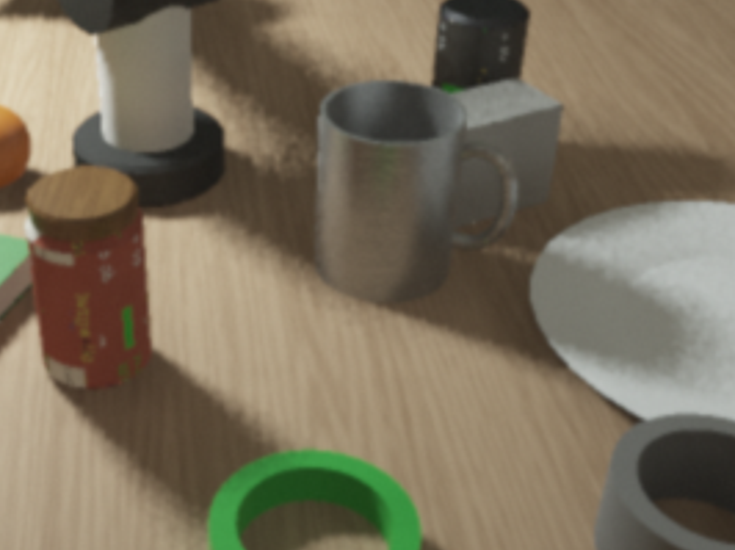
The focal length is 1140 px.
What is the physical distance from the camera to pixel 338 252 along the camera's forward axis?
73.2 cm

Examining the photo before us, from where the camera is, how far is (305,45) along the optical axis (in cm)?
107.9

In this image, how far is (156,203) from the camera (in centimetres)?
81.6

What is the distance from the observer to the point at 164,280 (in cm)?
74.7

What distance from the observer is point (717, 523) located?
0.60 m

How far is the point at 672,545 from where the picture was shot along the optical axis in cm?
52.2

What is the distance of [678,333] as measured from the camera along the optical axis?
0.73 meters
